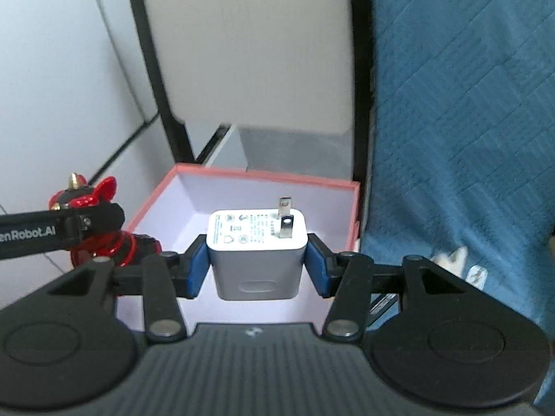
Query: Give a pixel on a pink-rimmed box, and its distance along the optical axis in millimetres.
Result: (250,174), 473 mm
